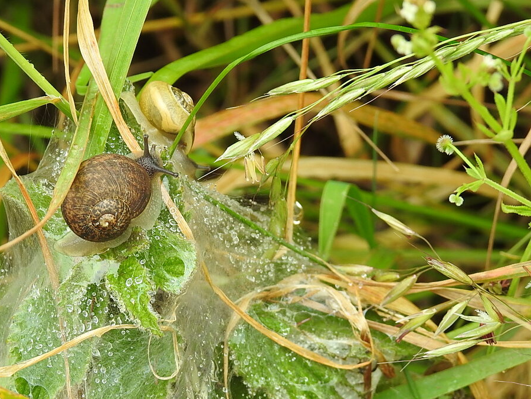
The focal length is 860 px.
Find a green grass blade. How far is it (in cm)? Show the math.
Location: (330, 214)
Edges: (323, 258), (337, 181)
Size in the image = √((337 − 323)² + (258 − 181)²) = 78 px
Actual size ≈ 2.4 cm
Depth = focal length × actual size ÷ size in the image = 860 × 2.4 ÷ 78 = 26.5 cm
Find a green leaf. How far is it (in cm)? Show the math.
Location: (295, 368)
Edges: (230, 349), (413, 349)
Size in the image = 413 − 230 = 183 px
Actual size ≈ 5.0 cm
Depth = focal length × actual size ÷ size in the image = 860 × 5.0 ÷ 183 = 23.5 cm
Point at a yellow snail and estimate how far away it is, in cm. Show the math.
Location: (167, 110)
Edges: (148, 83), (192, 143)
Size in the image = √((192 − 148)² + (143 − 83)²) = 74 px
Actual size ≈ 2.1 cm
Depth = focal length × actual size ÷ size in the image = 860 × 2.1 ÷ 74 = 24.4 cm
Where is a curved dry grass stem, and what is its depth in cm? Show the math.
Location: (272, 333)
Edges: (199, 262), (360, 367)
Size in the image = √((360 − 199)² + (367 − 262)²) = 192 px
Actual size ≈ 5.1 cm
Depth = focal length × actual size ÷ size in the image = 860 × 5.1 ÷ 192 = 22.8 cm
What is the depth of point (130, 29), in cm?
23.2
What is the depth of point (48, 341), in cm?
21.9
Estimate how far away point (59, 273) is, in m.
0.22
